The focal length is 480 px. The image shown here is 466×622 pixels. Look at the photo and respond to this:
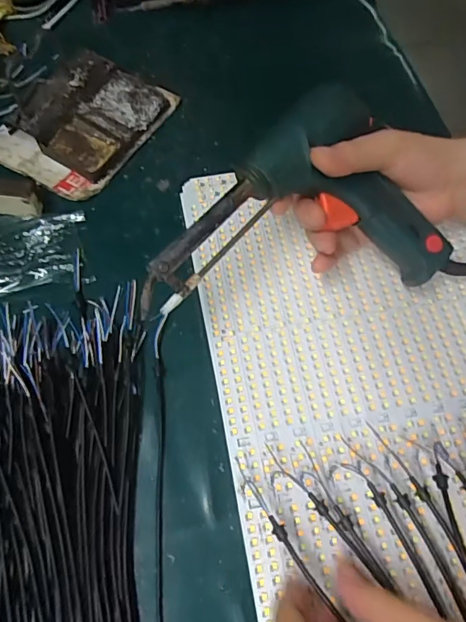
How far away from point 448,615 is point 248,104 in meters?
0.42

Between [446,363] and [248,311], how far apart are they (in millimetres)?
137

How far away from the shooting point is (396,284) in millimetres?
352

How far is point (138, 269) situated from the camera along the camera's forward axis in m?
0.38

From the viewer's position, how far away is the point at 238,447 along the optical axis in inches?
11.91

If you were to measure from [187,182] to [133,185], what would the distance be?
0.160 ft

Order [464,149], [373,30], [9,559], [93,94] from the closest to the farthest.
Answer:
[9,559], [464,149], [93,94], [373,30]

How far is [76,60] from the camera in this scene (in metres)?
0.43

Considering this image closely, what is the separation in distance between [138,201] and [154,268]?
14.3 centimetres

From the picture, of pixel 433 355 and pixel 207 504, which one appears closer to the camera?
pixel 207 504

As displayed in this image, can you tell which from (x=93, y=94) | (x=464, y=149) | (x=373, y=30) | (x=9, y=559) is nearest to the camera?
(x=9, y=559)

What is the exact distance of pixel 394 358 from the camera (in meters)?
0.33

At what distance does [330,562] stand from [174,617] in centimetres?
9.4

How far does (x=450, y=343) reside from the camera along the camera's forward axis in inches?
13.09

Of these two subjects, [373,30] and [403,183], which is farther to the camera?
[373,30]

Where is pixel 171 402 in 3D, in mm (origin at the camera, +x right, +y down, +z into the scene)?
(-43, 63, 329)

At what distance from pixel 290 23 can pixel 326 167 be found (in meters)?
0.29

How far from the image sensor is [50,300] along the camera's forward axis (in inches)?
13.84

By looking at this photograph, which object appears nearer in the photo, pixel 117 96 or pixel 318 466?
pixel 318 466

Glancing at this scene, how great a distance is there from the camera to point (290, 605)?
0.743 feet

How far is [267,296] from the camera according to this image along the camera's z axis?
0.35 m

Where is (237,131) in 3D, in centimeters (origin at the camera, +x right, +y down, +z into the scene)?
(0.4, -16.6, 43.6)

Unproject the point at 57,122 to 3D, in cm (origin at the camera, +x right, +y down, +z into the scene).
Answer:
(-15.5, -16.6, 41.0)
